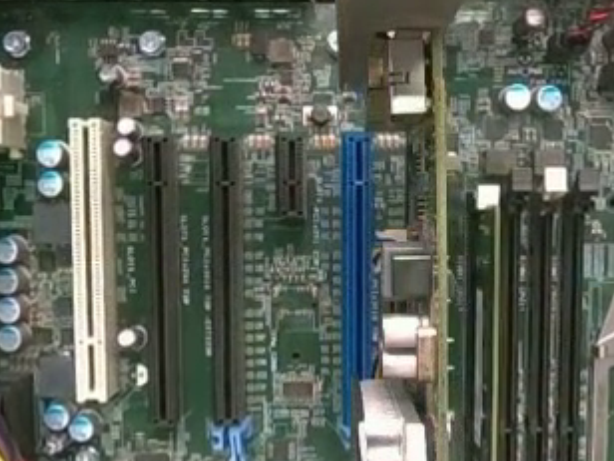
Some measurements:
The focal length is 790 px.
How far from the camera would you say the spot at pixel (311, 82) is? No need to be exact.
250 mm
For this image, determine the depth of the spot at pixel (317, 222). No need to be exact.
251 mm
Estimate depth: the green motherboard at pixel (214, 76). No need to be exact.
250 mm
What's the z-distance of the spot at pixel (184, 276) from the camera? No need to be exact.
252 mm
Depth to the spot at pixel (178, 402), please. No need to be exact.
252 mm
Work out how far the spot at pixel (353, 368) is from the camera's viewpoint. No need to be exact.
248 mm
